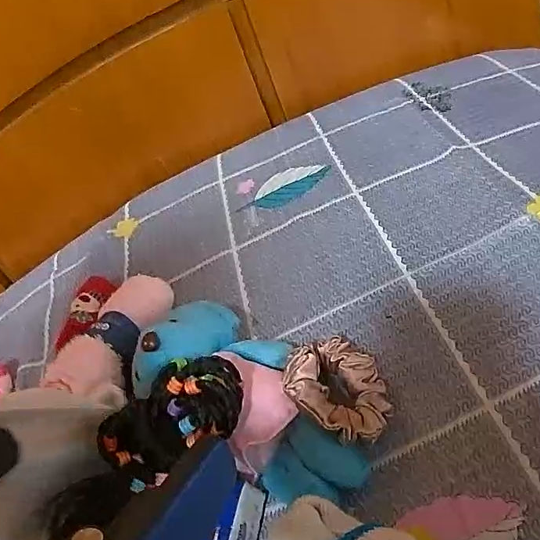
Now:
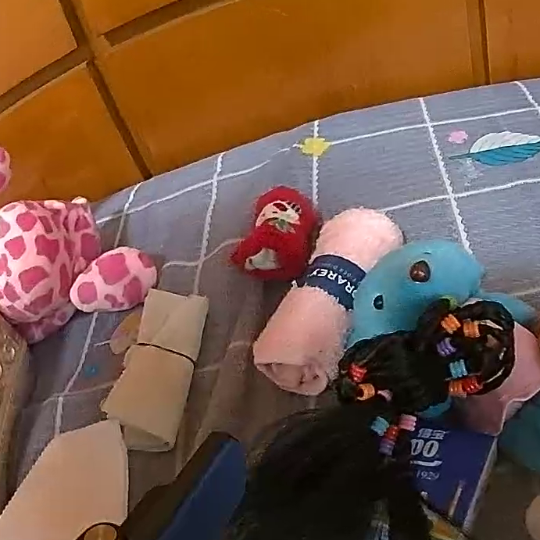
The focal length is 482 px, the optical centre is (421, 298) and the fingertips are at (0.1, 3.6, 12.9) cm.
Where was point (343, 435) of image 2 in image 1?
[113, 498]
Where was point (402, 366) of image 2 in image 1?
[143, 431]
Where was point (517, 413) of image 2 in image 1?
[276, 454]
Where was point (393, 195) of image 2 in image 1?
[188, 260]
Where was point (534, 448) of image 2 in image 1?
[282, 487]
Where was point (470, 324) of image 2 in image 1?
[189, 383]
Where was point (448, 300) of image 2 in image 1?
[177, 363]
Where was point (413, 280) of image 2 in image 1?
[145, 351]
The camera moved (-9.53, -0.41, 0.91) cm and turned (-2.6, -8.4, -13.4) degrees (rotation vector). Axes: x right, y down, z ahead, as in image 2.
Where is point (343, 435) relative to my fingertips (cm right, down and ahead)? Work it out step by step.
Same point in image 1: (113, 498)
Lens distortion: too large to triangulate
Depth by eye ≈ 18.1 cm
Right of the camera ≈ -3.0 cm
Down from the camera ≈ 5.4 cm
Offset = (right, down, depth) − fingertips = (-3.0, 5.4, 18.1) − (0.1, 3.6, 12.9) = (-3.1, 1.8, 5.2) cm
Would closing now pinch that exact spot? no
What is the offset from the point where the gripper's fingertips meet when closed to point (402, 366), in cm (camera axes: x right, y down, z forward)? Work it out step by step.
Same point in image 1: (143, 431)
Lens distortion: too large to triangulate
Depth by eye ≈ 18.7 cm
Right of the camera = (x − centre x) × depth / focal length = (402 − 421) × 18.7 / 482 = -0.7 cm
Down from the camera = (y − centre y) × depth / focal length = (366 − 298) × 18.7 / 482 = 2.6 cm
Offset = (right, down, depth) − fingertips = (-0.7, 2.6, 18.7) − (0.1, 3.6, 12.9) = (-0.8, -1.0, 5.8) cm
Would closing now pinch that exact spot? no
